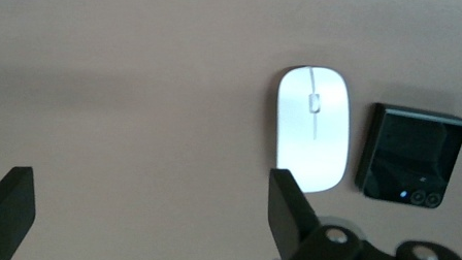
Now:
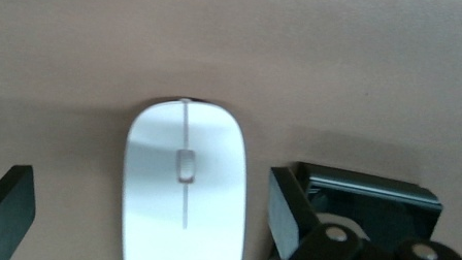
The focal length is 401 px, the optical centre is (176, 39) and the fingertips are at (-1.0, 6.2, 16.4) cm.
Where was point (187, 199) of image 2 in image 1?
[316, 122]
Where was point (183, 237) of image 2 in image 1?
[314, 144]
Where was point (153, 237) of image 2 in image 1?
[297, 143]
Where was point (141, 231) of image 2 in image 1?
[289, 142]
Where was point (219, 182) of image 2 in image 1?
[333, 112]
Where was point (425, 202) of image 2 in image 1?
[457, 122]
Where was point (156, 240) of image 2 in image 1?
[297, 147]
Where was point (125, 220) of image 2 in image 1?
[279, 136]
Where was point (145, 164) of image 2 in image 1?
[290, 104]
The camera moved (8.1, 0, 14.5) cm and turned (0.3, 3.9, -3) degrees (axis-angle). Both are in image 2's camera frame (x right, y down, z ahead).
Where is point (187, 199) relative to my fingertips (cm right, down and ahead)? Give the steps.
In image 1: (316, 122)
Lens distortion: small
Corrected for the turn = (316, 122) rotated by (-0.3, -3.9, 3) degrees = (282, 129)
Parallax in x = 282 − 187 = 95 px
Pixels from centre = 282 − 176 = 106 px
Depth = (focal length × move right − pixels from centre × move ahead) ÷ parallax = (401 × 8.1 − 106 × 14.5) ÷ 95 = (3248.1 − 1537) ÷ 95 = 1711.1 ÷ 95 = 18.0 cm
Right of the camera = (x − centre x) × depth ÷ focal length = (187 − 176) × 18.0 ÷ 401 = 0.5 cm
Down from the camera = (y − centre y) × depth ÷ focal length = (199 − 39) × 18.0 ÷ 401 = 7.2 cm
Offset = (right, down, depth) − fingertips = (0.5, 7.2, 18.0) − (-1.0, 6.2, 16.4) = (1.5, 1.0, 1.6) cm
Between the fingers? maybe
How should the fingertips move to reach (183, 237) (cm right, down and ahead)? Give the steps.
In image 1: (314, 144)
Lens distortion: small
Corrected for the turn = (314, 144) rotated by (-0.3, -3.9, 3) degrees = (279, 150)
Parallax in x = 279 − 183 = 96 px
Pixels from centre = 279 − 176 = 103 px
Depth = (focal length × move right − pixels from centre × move ahead) ÷ parallax = (401 × 8.1 − 103 × 14.5) ÷ 96 = (3248.1 − 1493.5) ÷ 96 = 1754.6 ÷ 96 = 18.3 cm
Right of the camera = (x − centre x) × depth ÷ focal length = (183 − 176) × 18.3 ÷ 401 = 0.3 cm
Down from the camera = (y − centre y) × depth ÷ focal length = (237 − 39) × 18.3 ÷ 401 = 9.0 cm
Offset = (right, down, depth) − fingertips = (0.3, 9.0, 18.3) − (-1.0, 6.2, 16.4) = (1.3, 2.8, 1.9) cm
Between the fingers? no
